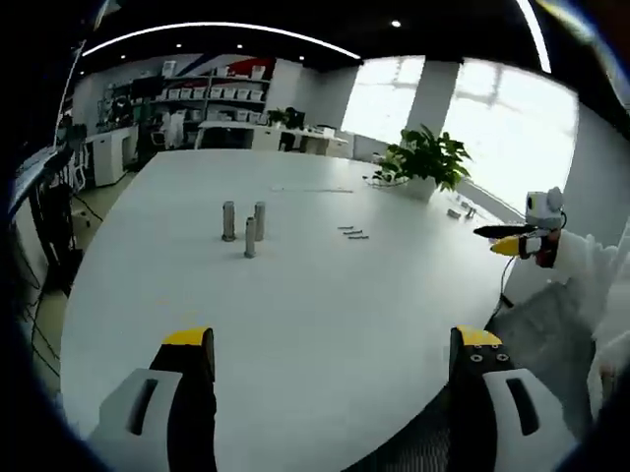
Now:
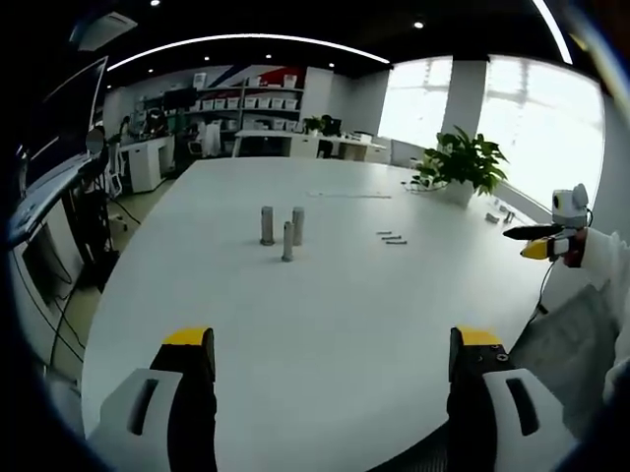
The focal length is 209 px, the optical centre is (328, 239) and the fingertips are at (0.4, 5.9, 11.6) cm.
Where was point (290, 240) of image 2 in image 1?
[252, 236]
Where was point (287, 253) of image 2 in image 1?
[250, 249]
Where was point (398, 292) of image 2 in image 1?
[362, 288]
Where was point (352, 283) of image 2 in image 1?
[316, 279]
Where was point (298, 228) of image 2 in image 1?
[260, 223]
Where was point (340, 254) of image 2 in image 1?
[302, 250]
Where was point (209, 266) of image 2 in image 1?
[174, 264]
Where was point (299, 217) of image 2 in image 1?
[261, 212]
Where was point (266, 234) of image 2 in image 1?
[227, 230]
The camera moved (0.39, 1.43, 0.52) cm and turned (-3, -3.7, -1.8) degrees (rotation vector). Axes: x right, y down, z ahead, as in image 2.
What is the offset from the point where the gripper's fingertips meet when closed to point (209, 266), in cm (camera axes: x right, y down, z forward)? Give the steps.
Same point in image 1: (174, 264)
Lens distortion: too large to triangulate
Estimated depth ≈ 27.8 cm
Right of the camera ≈ -18.1 cm
Down from the camera ≈ 4.1 cm
Offset = (right, down, depth) − fingertips = (-18.1, 4.1, 27.8) − (0.4, 5.9, 11.6) = (-18.5, -1.8, 16.2) cm
Between the fingers? no
